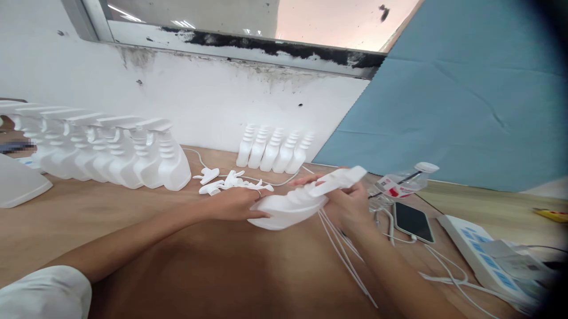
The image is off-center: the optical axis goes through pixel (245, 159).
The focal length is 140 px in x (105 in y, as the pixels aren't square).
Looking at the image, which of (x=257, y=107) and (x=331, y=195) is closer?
(x=331, y=195)

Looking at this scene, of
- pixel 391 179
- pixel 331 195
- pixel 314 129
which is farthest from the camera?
pixel 314 129

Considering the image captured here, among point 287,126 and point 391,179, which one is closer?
point 391,179

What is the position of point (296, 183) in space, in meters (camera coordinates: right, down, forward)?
(0.083, 0.051, 0.228)

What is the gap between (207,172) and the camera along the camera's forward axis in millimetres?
466

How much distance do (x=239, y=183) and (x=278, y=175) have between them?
18.3 cm

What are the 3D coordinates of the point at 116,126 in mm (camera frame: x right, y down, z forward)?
(-256, -87, 280)

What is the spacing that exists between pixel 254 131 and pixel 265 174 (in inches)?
8.33

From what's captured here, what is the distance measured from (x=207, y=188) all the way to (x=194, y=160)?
7.86 inches

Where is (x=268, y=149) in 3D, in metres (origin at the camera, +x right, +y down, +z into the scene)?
(0.082, -0.049, 0.502)

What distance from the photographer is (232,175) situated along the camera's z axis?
0.461 meters

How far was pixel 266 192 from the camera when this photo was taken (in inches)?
10.92

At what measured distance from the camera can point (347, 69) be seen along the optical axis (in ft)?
1.411

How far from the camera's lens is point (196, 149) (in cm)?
65.2

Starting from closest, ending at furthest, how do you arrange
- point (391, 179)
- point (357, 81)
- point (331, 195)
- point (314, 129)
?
point (331, 195)
point (391, 179)
point (357, 81)
point (314, 129)

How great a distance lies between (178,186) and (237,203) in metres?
0.241

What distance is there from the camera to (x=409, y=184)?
1.135ft

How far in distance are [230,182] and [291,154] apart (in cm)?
25.5

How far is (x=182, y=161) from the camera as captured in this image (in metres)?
0.400

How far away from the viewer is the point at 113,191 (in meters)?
0.408

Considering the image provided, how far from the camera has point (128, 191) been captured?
1.343ft

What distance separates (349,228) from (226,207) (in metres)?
0.190

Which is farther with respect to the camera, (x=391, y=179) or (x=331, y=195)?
(x=391, y=179)
